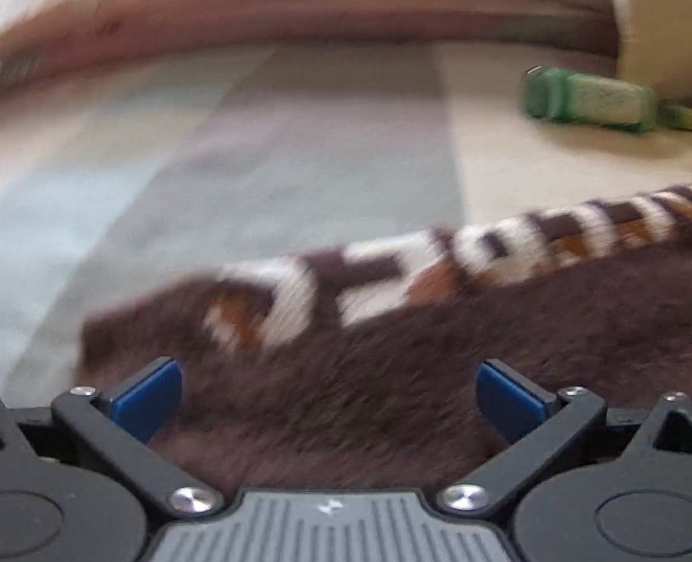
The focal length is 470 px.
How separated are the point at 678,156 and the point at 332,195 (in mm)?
310

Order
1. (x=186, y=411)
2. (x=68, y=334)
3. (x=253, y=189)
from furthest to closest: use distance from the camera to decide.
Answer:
(x=253, y=189)
(x=68, y=334)
(x=186, y=411)

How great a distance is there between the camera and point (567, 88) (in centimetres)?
35.3

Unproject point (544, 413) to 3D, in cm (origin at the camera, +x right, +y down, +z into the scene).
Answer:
(4.6, 3.2, 9.9)

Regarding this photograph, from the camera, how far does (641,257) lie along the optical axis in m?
0.213

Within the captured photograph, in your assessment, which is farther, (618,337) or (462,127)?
(462,127)

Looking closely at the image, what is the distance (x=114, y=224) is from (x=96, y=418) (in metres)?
0.248

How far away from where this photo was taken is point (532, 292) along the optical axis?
0.200 m

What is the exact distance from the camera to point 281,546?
0.174ft

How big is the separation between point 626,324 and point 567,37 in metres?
0.578

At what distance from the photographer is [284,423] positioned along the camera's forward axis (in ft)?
0.526

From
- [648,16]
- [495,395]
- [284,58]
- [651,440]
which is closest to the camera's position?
[651,440]

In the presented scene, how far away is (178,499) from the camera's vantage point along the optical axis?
0.204 feet

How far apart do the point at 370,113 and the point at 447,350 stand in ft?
0.917

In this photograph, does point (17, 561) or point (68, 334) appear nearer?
point (17, 561)

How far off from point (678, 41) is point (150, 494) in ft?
1.840

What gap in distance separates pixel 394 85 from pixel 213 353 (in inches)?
14.73

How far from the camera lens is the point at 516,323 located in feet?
0.612

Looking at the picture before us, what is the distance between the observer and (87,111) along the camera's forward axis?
1.639 ft

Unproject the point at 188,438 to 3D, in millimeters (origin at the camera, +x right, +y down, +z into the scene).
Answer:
(-56, 57, 155)

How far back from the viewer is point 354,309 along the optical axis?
0.199 m

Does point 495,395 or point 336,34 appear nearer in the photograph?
point 495,395

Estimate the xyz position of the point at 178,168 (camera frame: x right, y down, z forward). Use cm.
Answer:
(-13.4, -8.9, 34.7)
